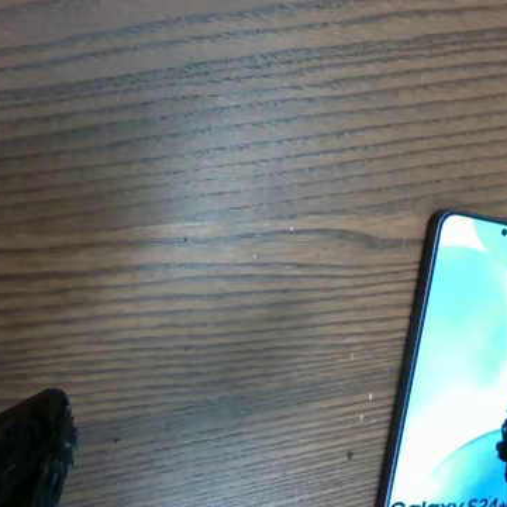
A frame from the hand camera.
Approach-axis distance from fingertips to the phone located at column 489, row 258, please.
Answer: roughly 12.4 cm
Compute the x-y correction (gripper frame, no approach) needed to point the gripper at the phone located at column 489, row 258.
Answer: 9.1 cm right and 2.5 cm down
